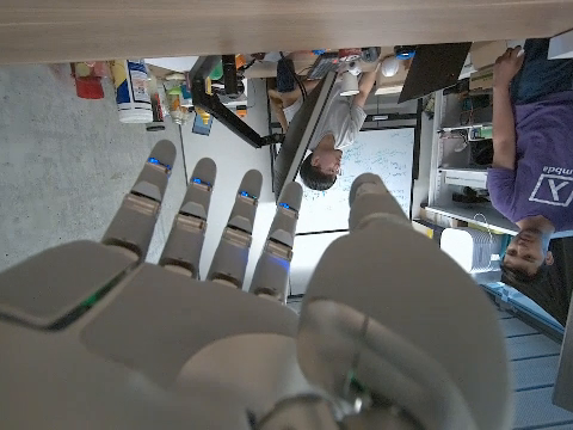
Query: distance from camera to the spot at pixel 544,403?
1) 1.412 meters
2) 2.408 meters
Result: 1
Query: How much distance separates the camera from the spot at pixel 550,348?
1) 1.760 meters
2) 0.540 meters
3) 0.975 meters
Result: 1
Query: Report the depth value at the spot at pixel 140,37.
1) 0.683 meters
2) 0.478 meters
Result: 2
